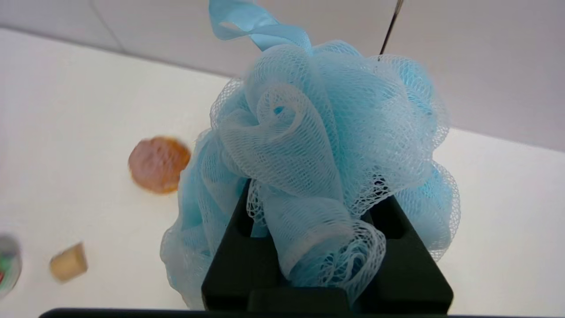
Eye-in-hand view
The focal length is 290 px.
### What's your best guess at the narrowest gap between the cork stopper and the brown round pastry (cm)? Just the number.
10.6

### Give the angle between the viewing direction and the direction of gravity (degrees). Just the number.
24

